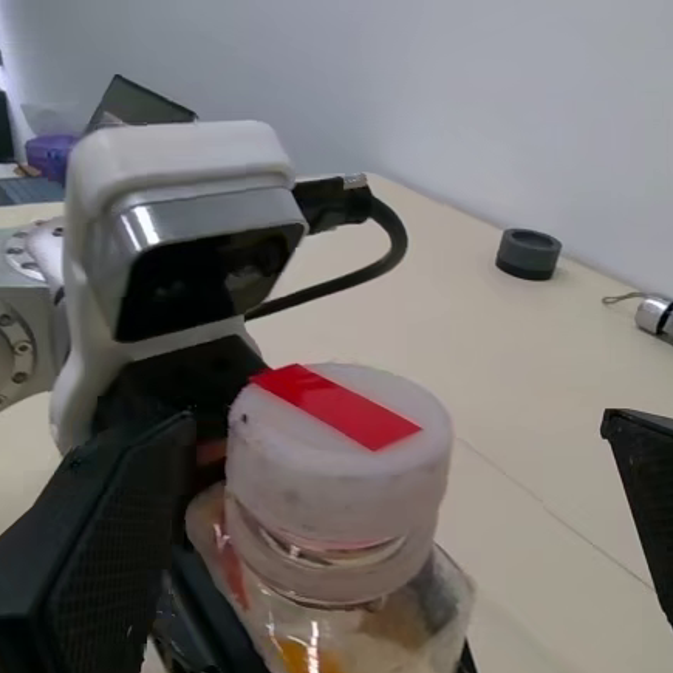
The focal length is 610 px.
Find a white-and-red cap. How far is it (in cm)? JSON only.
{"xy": [338, 427], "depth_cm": 10.6}
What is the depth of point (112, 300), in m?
0.13
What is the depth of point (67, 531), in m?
0.06
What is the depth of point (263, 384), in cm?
11.9
